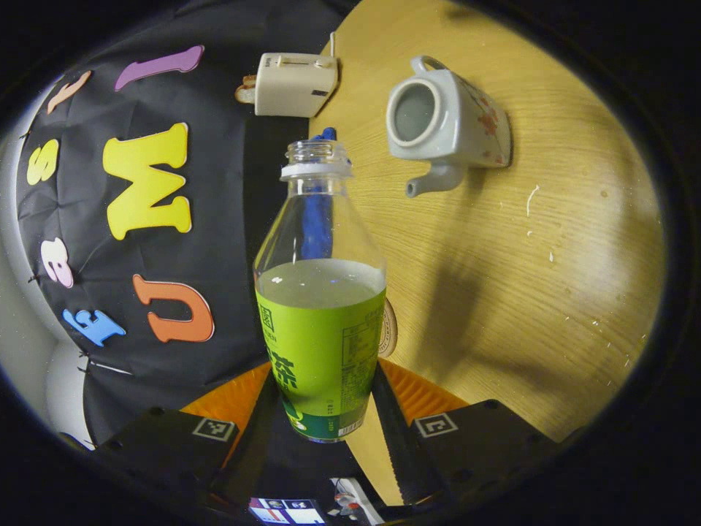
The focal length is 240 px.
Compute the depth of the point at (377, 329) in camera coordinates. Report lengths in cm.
10.1 centimeters
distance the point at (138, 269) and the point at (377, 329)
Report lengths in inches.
29.5 inches
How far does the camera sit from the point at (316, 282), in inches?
3.2 inches
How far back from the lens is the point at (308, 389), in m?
0.092 meters
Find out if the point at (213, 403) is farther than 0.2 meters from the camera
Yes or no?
no
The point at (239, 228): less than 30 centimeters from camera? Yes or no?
no
